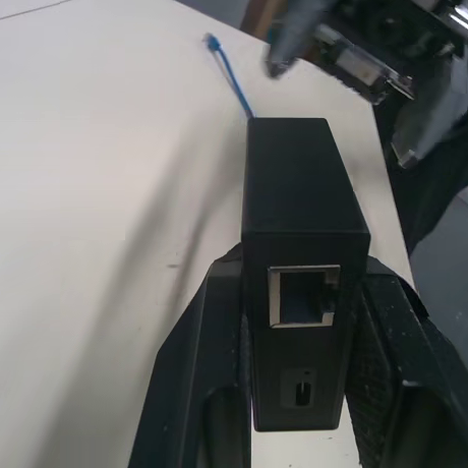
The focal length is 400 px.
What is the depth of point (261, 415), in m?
0.088
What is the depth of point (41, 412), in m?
0.141
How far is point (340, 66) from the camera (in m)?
0.174
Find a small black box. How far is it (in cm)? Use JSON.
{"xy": [306, 238], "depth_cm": 6.8}
